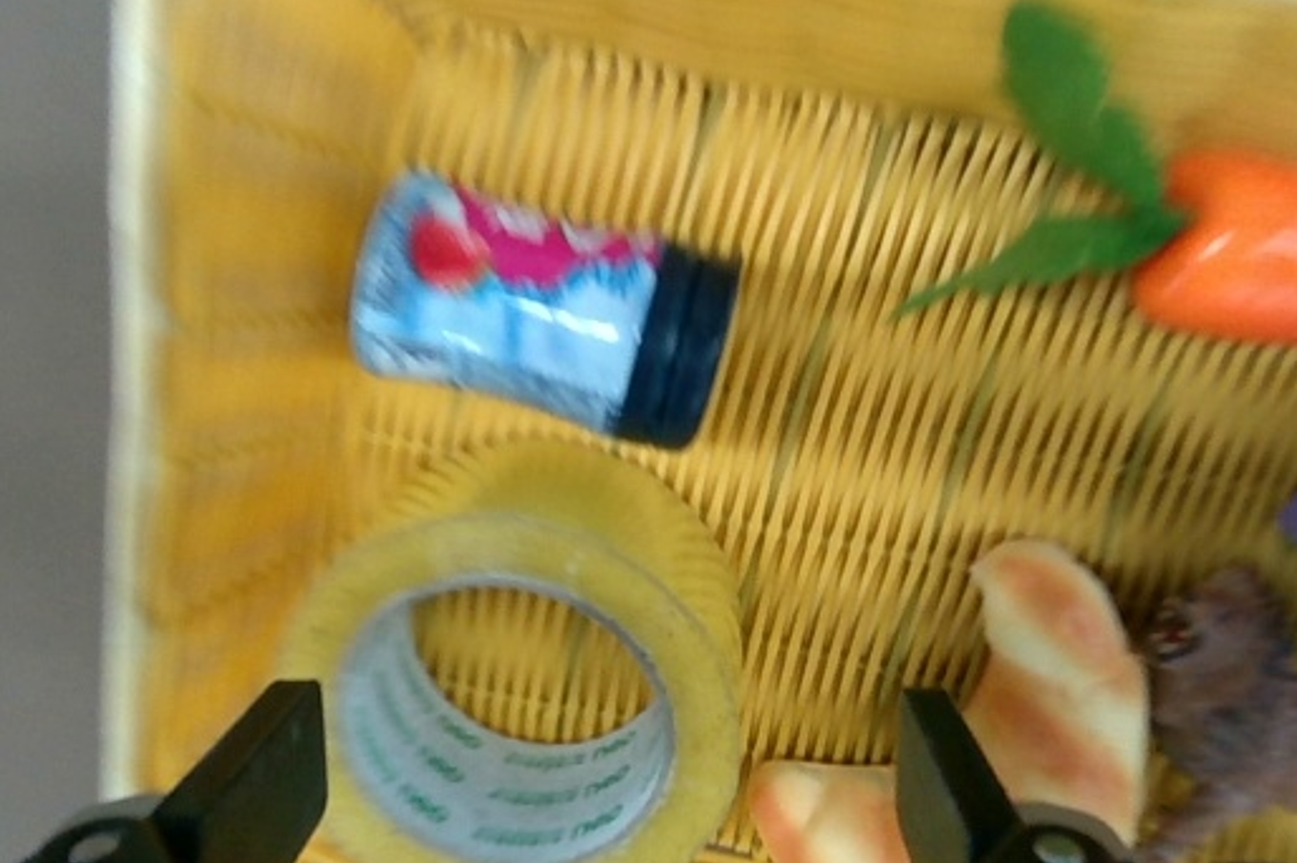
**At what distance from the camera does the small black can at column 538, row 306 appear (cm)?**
20.6 centimeters

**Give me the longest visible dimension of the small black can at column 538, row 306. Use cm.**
7.8 centimeters

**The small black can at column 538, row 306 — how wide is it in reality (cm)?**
4.0 centimeters

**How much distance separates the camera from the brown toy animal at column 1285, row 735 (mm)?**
237 millimeters

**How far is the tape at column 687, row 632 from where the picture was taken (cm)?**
21.8 centimeters

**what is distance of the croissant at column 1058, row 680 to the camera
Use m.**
0.238 meters

